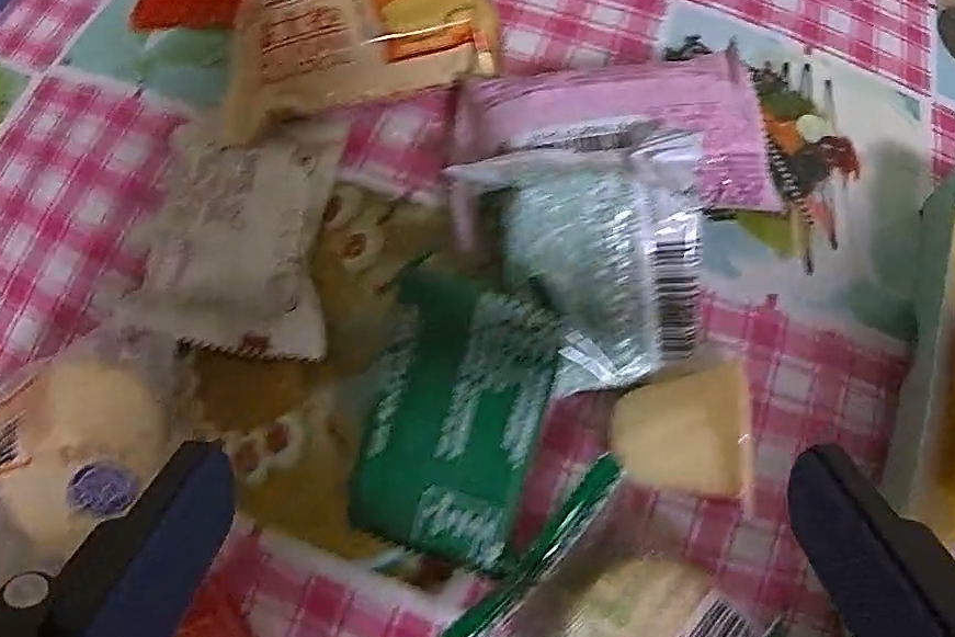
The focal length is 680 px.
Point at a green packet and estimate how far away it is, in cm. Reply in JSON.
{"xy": [451, 438], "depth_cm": 15.2}
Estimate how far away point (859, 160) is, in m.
0.229
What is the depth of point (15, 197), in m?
0.213
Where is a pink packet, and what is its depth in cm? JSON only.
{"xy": [621, 120], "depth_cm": 19.2}
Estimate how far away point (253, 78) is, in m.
0.203
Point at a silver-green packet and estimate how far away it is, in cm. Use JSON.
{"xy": [599, 262], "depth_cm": 16.8}
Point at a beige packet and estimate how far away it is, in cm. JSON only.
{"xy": [237, 240], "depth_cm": 18.8}
